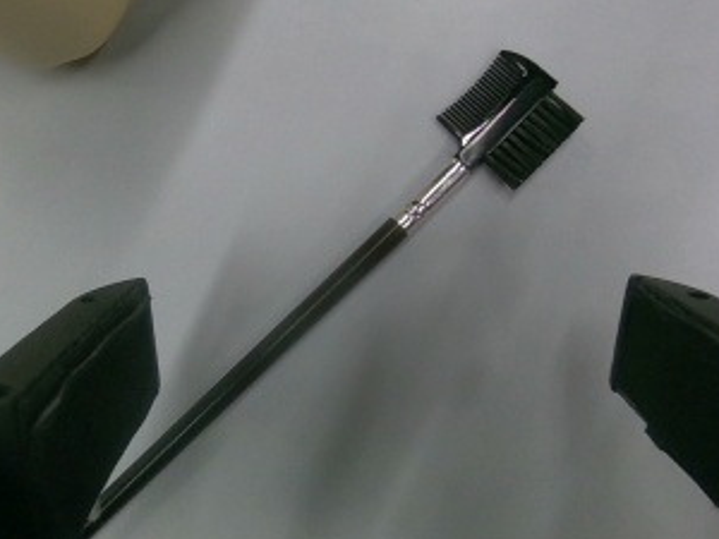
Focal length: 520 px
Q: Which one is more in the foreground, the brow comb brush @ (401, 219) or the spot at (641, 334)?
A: spot at (641, 334)
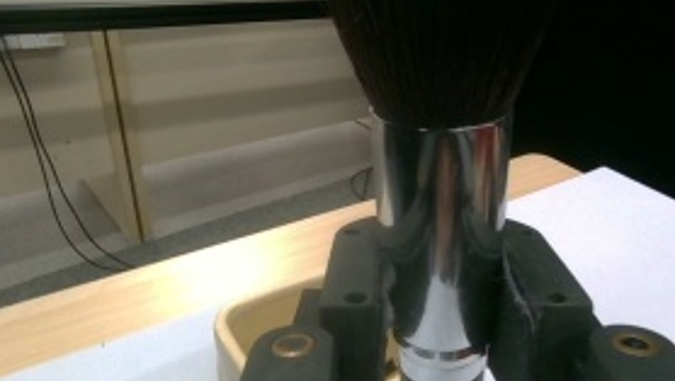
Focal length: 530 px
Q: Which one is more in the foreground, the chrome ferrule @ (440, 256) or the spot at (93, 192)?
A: chrome ferrule @ (440, 256)
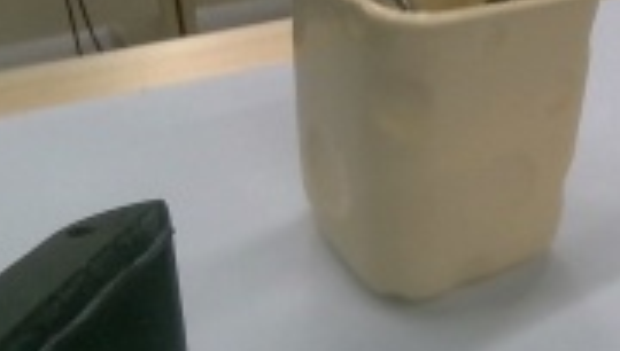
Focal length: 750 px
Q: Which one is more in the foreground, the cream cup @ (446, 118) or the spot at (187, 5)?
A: cream cup @ (446, 118)
